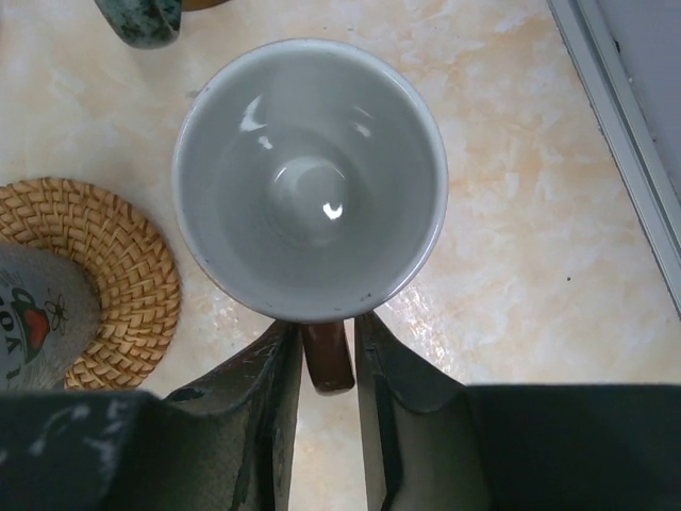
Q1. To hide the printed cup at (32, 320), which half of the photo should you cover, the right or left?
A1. Left

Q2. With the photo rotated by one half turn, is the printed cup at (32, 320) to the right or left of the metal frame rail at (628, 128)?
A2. Right

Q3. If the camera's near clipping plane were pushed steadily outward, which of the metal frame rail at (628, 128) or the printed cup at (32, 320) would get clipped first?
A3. The printed cup

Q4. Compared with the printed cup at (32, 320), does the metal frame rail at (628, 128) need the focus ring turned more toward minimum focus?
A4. No

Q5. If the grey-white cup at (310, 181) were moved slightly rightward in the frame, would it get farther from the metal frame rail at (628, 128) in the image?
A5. No

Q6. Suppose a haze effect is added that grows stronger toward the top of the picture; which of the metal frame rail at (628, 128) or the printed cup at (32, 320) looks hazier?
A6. The metal frame rail

